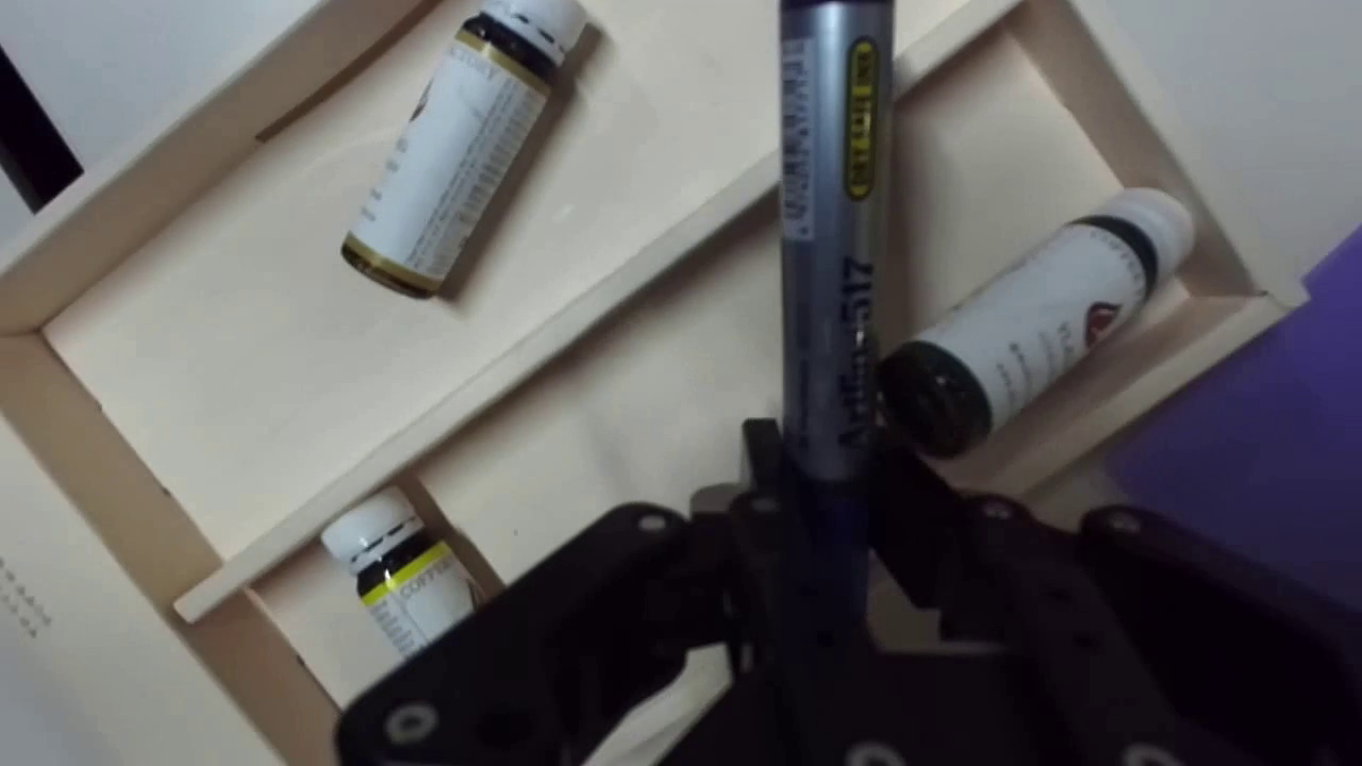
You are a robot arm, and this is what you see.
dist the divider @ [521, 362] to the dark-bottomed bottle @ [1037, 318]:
0.117 metres
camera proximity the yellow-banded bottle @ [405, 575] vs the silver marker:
the silver marker
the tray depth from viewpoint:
0.206 metres
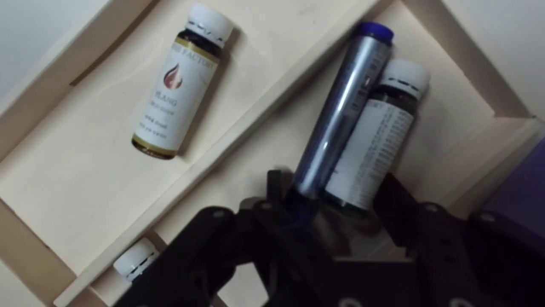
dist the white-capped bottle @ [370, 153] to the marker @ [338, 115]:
0.024 metres
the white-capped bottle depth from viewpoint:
0.151 metres
